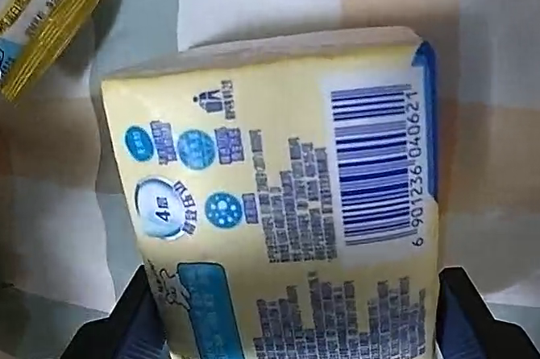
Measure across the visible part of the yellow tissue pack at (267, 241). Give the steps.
Actual size ~ 5.8 cm
Edge pixels: (139, 250), (437, 231)
Apparent size = sqrt((437 - 139)**2 + (250 - 231)**2) = 299 px
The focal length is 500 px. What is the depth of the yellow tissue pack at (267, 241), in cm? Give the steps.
Distance = focal length * actual size / apparent size = 500 * 5.8 / 299 = 9.7 cm
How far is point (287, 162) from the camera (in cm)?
8.6
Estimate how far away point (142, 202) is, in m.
0.092
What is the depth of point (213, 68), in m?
0.084
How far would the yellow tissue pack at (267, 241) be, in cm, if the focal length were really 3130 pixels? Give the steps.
Distance = focal length * actual size / apparent size = 3130 * 5.8 / 299 = 60.7 cm
